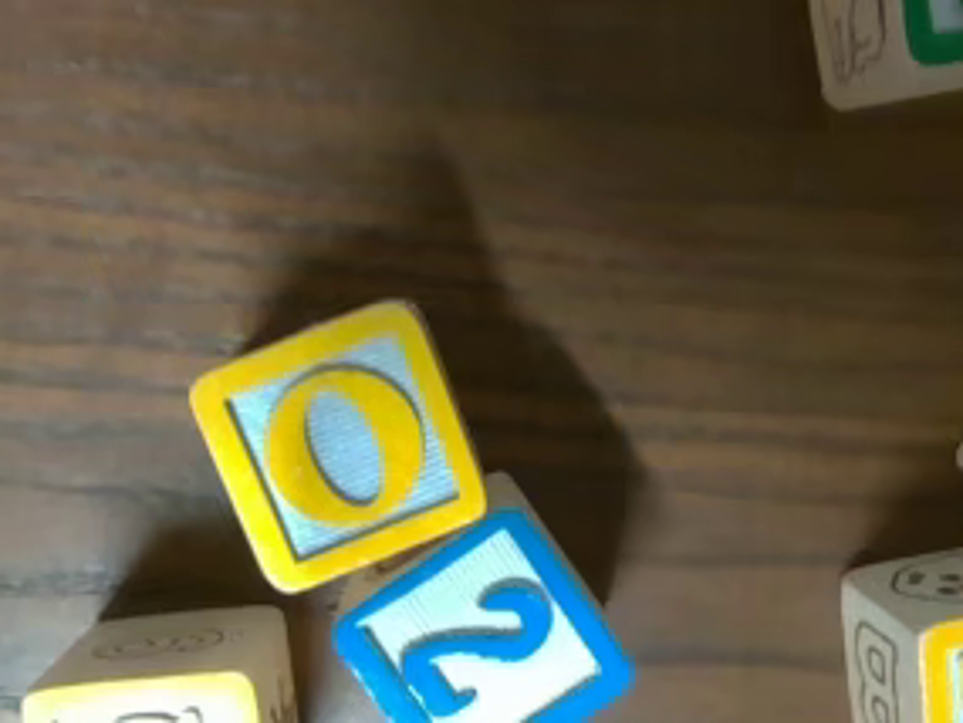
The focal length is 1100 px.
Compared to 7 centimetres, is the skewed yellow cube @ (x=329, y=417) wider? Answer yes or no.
no
